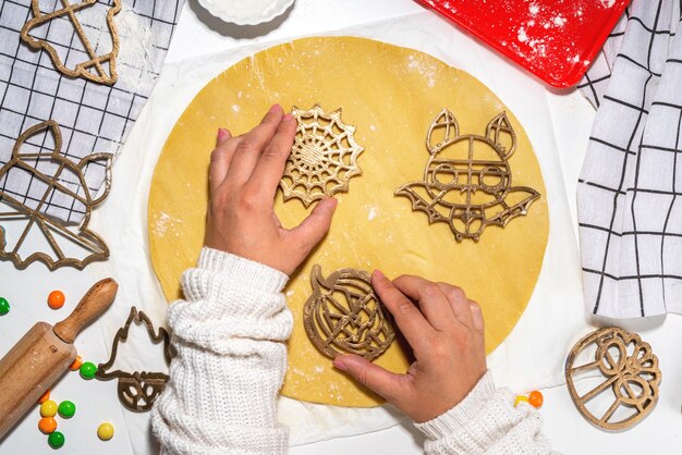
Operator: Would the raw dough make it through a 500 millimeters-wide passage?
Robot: yes
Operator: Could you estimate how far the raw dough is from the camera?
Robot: Close to 1009 millimeters.
